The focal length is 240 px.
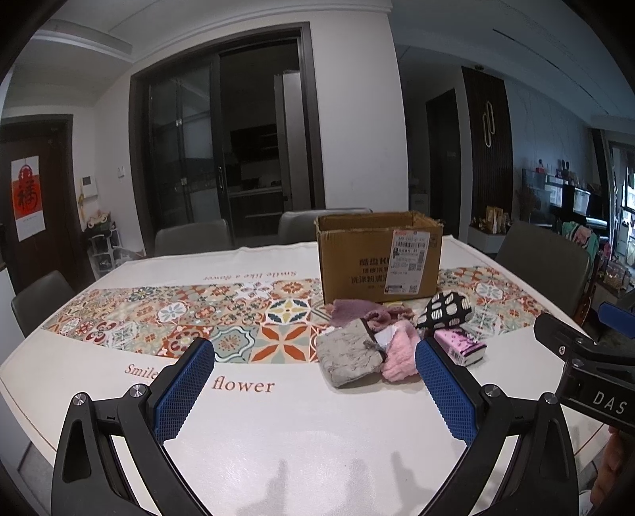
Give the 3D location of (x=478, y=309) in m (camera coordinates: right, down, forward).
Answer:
(0.320, 0.076, 0.396)

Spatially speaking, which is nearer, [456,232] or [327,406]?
[327,406]

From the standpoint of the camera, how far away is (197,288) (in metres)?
0.587

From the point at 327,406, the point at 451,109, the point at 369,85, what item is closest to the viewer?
the point at 327,406

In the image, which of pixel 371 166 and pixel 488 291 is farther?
pixel 371 166

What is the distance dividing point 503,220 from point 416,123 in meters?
2.168

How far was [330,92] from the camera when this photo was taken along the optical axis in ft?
4.232

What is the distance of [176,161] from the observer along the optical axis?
1.574 m

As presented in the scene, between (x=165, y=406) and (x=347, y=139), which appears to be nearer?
(x=165, y=406)

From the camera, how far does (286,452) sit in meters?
0.201

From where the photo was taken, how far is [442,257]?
0.652 metres

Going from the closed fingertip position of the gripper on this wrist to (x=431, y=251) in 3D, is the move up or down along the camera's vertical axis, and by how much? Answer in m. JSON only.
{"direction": "up", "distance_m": 0.070}

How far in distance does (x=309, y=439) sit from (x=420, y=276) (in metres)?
0.346

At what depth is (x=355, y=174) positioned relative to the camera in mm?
1509

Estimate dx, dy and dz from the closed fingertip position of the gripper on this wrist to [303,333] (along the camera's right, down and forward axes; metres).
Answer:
(-0.019, 0.071, 0.266)

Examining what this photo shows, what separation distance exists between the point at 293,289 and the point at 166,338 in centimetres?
29.5

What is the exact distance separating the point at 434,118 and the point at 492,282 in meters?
3.380

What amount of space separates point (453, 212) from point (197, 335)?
3239mm

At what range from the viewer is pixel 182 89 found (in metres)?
1.326

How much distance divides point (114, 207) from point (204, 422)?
88.57 inches

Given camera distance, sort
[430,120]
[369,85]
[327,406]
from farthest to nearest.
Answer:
1. [430,120]
2. [369,85]
3. [327,406]

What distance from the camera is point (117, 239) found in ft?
5.381

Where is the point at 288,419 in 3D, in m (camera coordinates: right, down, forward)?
(-0.030, 0.172, 0.242)

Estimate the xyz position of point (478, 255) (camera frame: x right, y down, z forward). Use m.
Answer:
(0.506, -0.044, 0.634)

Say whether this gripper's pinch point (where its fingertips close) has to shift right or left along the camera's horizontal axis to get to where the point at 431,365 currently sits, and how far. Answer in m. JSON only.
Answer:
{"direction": "right", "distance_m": 0.051}

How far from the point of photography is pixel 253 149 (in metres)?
3.342

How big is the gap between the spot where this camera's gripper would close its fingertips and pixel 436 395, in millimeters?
72
